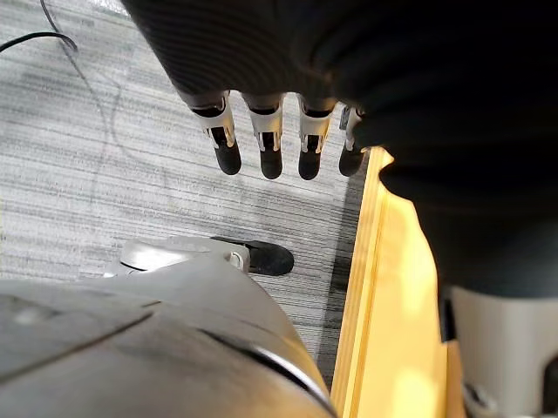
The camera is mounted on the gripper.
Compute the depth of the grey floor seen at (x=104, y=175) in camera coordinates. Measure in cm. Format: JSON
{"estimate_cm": 51.4}
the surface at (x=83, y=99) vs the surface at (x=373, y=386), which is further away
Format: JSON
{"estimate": "surface at (x=83, y=99)"}
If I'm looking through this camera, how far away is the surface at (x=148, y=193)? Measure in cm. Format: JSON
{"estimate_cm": 52.7}
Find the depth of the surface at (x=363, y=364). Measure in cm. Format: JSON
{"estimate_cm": 36.5}
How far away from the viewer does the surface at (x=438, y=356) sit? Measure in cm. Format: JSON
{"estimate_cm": 39.6}
